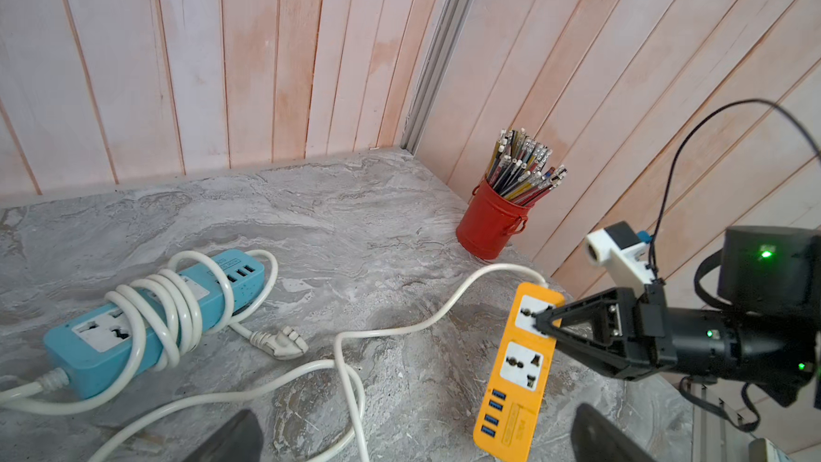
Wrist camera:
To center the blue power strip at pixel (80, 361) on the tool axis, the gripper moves 224 millimeters left and 72 millimeters down.
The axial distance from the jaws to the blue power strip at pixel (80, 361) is 91 millimeters.
